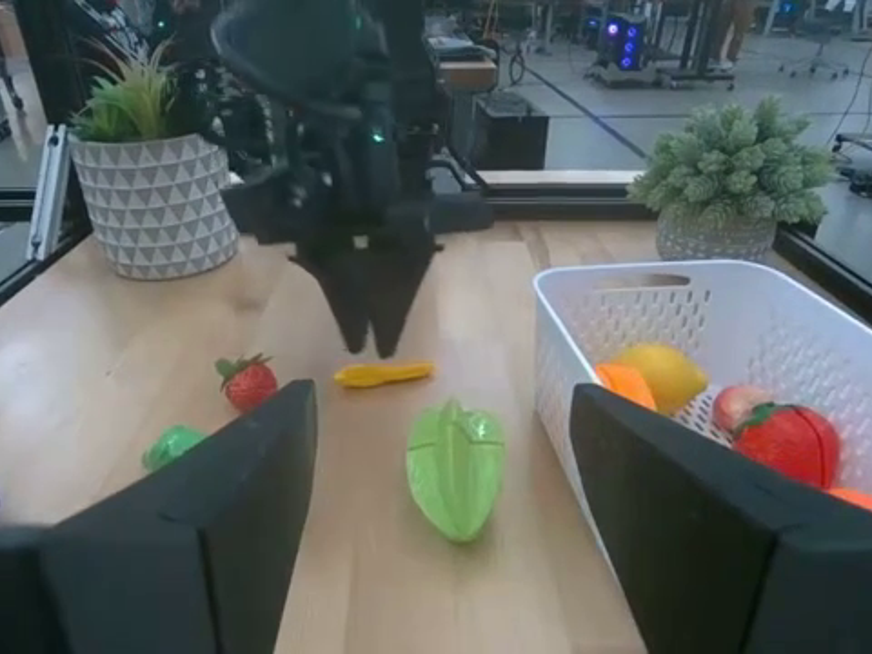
**If a cursor that belongs on the light-green plastic wedge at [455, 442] sat on the strawberry at [249, 387] instead, which way would it be off, right or left?**
left

**To guide a person at the camera from the light-green plastic wedge to the strawberry at [249, 387], do I say go left or right?**
left

